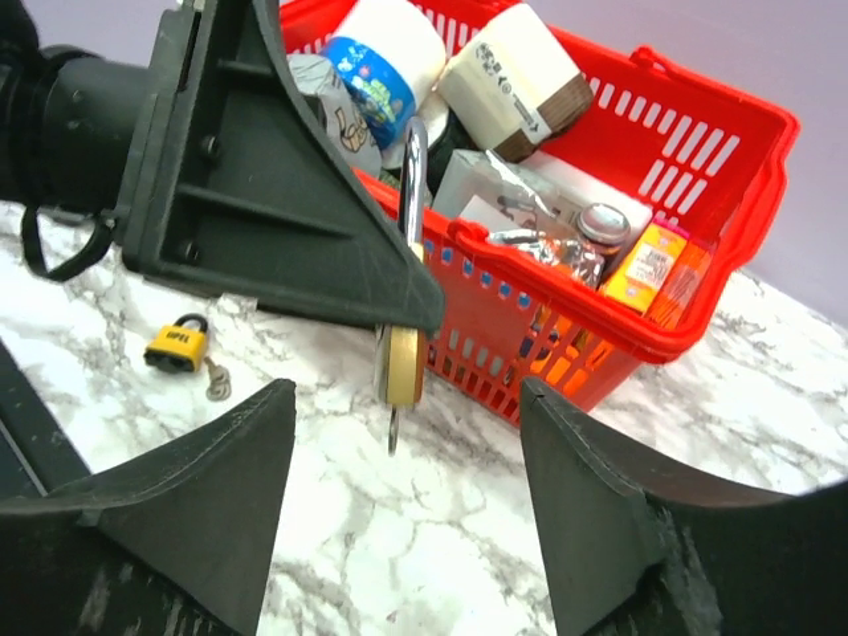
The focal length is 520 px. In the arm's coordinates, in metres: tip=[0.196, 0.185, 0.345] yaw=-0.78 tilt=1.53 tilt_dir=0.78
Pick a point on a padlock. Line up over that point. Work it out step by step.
Padlock: at (178, 350)
Where the gripper would land: (404, 402)
Error right in the image ≈ -0.207 m
Error up in the image ≈ 0.212 m
Image right, in the arm's axes = (cos(yaw), sin(yaw)) = (cos(-0.78), sin(-0.78)) = (0.711, -0.703)
Image up, in the arm's axes = (-sin(yaw), cos(yaw)) = (0.703, 0.711)
Move = error right * image right + error up * image up = -0.207 * (0.711, -0.703) + 0.212 * (0.703, 0.711) = (0.002, 0.296) m
Goal = tip + move = (0.196, 0.185) + (0.002, 0.296) = (0.198, 0.481) m
Distance to move = sqrt(0.002^2 + 0.296^2) = 0.296 m
Lined up before moving (within 0.02 m)? 0.296 >= 0.02, so no
